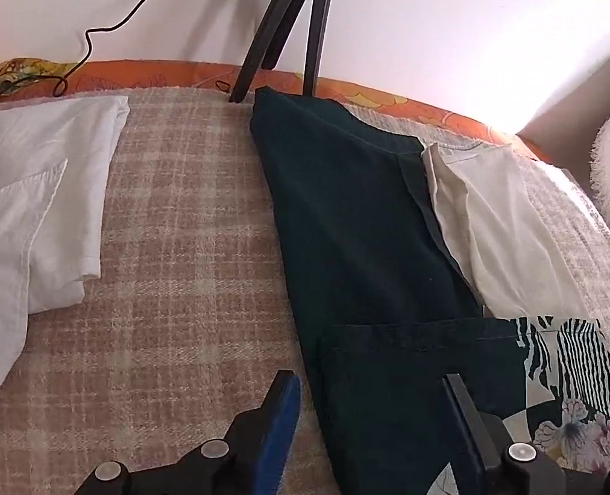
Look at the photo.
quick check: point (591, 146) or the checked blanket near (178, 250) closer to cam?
the checked blanket near (178, 250)
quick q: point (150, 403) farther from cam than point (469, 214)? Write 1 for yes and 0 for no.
0
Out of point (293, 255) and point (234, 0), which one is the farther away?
point (234, 0)
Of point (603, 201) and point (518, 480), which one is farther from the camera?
point (603, 201)
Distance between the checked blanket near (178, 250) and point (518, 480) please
204 millimeters
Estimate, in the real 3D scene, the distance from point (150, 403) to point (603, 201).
669 millimeters
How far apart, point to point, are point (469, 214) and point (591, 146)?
562 millimeters
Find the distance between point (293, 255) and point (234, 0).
309 millimeters
